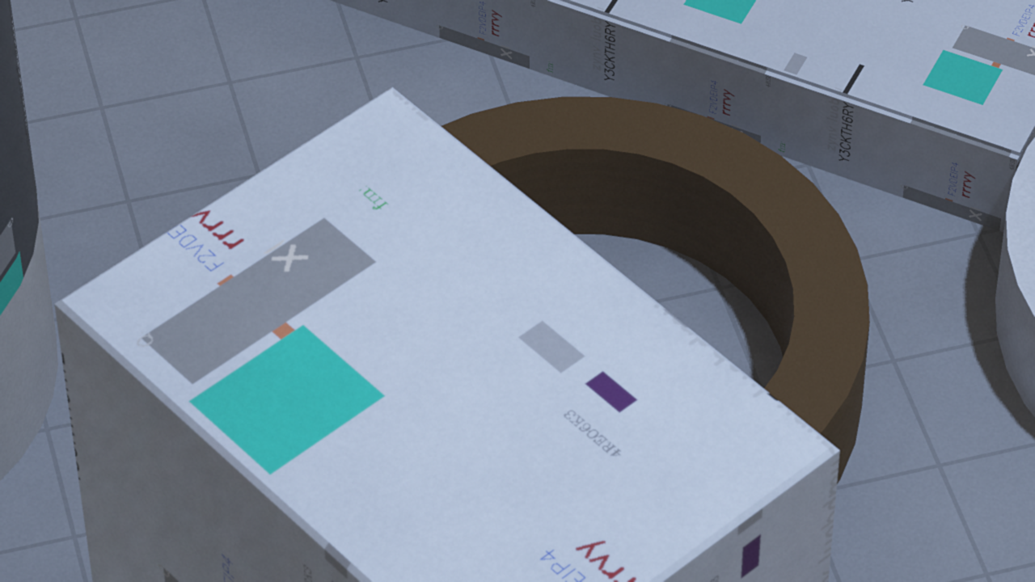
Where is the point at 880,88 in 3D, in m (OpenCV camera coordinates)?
(0.069, -0.039, 0.781)

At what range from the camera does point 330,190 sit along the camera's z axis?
58.1cm

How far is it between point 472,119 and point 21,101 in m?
0.100

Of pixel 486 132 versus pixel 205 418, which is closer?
pixel 205 418

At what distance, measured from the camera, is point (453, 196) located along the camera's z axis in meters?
0.580

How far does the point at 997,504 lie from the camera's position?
742mm

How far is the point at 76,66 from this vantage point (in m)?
0.817

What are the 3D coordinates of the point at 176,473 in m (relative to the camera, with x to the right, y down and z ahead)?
(-0.047, 0.025, 0.566)

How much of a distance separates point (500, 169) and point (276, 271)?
0.200 meters

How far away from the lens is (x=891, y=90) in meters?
0.781

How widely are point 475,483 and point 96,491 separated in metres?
0.074

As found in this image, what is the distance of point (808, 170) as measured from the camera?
2.615 ft

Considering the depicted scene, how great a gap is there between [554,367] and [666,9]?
24.7 centimetres

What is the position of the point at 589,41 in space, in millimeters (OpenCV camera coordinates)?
(14, -49, 801)

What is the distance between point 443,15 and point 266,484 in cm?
28.3

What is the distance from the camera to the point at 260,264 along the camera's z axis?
1.874 ft

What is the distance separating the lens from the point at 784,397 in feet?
2.389

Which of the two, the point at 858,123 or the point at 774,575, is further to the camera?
the point at 858,123

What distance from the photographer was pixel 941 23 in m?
0.792

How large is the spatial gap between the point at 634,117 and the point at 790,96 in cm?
3.3
